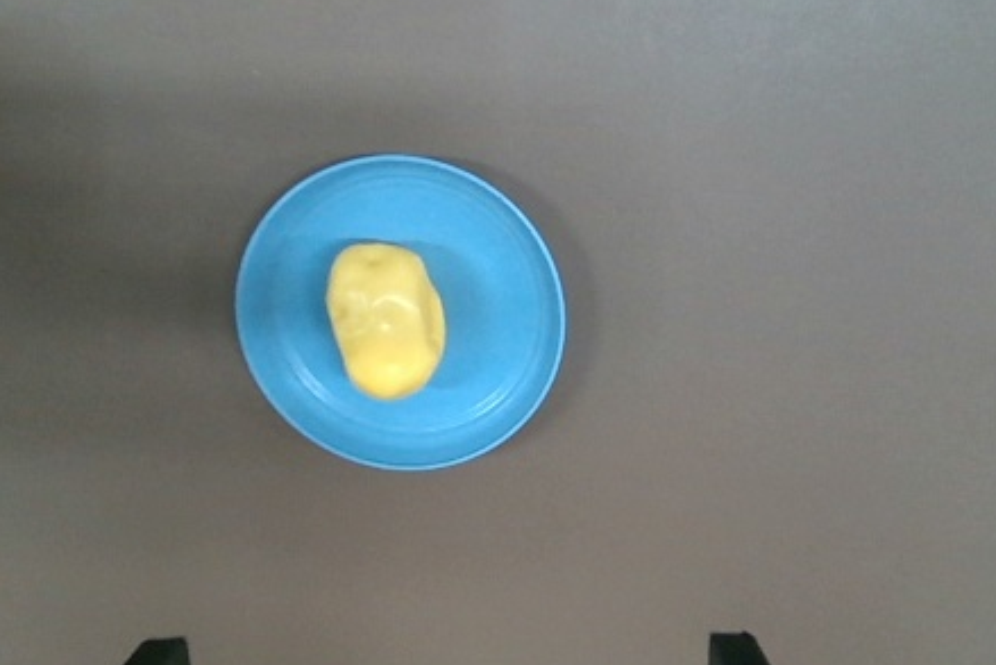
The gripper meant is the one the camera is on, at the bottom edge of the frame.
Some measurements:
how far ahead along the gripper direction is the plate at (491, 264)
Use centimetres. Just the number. 37.4
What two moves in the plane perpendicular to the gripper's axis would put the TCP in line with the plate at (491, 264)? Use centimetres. right by 0.4, up by 5.7
